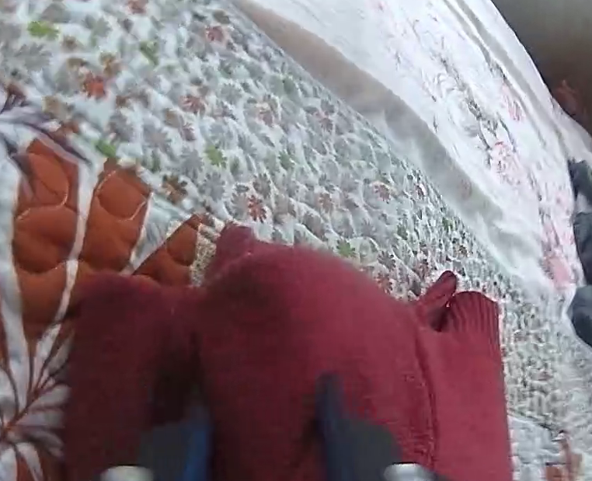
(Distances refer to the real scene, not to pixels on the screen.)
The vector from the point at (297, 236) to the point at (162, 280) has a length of 3.8 inches.
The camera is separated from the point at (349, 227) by 11.4 inches.
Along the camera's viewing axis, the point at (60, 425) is 4.9 inches out.
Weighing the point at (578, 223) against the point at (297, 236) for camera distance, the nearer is the point at (297, 236).
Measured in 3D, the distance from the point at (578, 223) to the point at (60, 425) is 41.1 inches.
